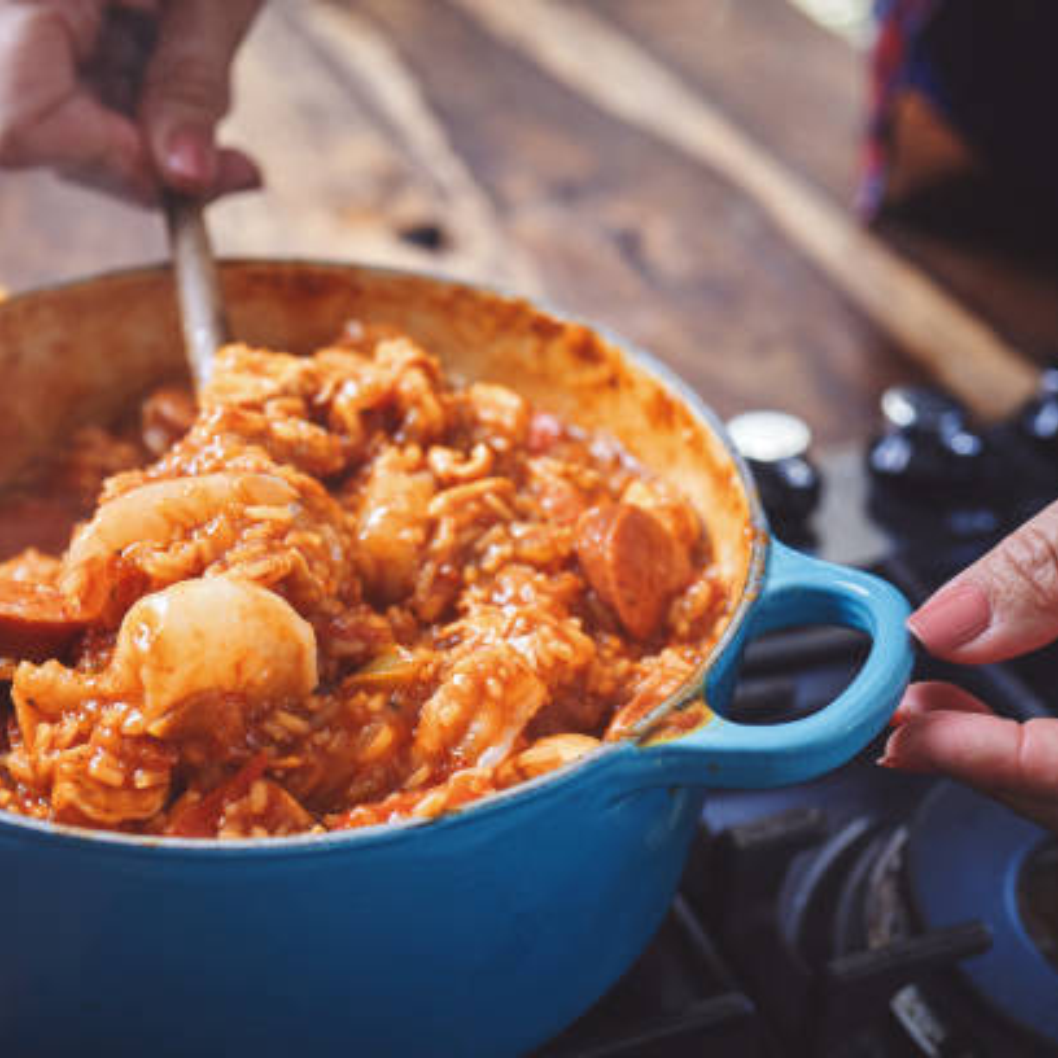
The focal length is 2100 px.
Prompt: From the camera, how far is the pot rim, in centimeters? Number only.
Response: 42.5

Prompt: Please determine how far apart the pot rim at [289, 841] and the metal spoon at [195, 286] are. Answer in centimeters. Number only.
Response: 23.3

